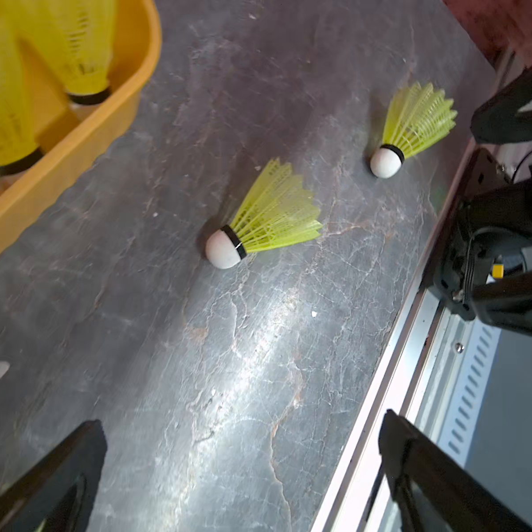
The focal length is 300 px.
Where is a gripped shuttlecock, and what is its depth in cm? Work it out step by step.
Position in the image: (420, 117)
Opposite edges: (389, 105), (423, 150)
Size in the image = sqrt((423 - 389)**2 + (150 - 105)**2) = 56 px
Actual size ~ 5.4 cm
Depth = focal length * actual size / size in the image = 300 * 5.4 / 56 = 28.9 cm
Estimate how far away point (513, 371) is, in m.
0.336
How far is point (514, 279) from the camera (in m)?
0.086
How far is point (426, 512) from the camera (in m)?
0.079
